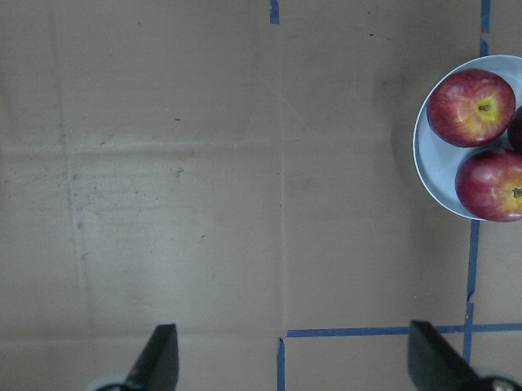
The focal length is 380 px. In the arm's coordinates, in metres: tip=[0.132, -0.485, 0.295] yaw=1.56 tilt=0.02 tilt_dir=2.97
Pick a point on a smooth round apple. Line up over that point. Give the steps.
Smooth round apple: at (471, 103)
Going straight down, the gripper lands at: (274, 224)
Gap right in the picture: about 0.191 m
Gap up in the picture: about 0.126 m
Picture right, in the arm's axes = (cos(yaw), sin(yaw)) = (cos(1.56), sin(1.56)) = (0.011, 1.000)
Picture up, in the arm's axes = (-sin(yaw), cos(yaw)) = (-1.000, 0.011)
Move = gap right * picture right + gap up * picture up = 0.191 * (0.011, 1.000) + 0.126 * (-1.000, 0.011) = (-0.124, 0.192) m
New position = tip + move = (0.132, -0.485) + (-0.124, 0.192) = (0.008, -0.293) m
Distance to move = sqrt((-0.124)^2 + 0.192^2) = 0.229 m
Lined up to begin with (within 0.02 m)? 0.229 >= 0.02, so no
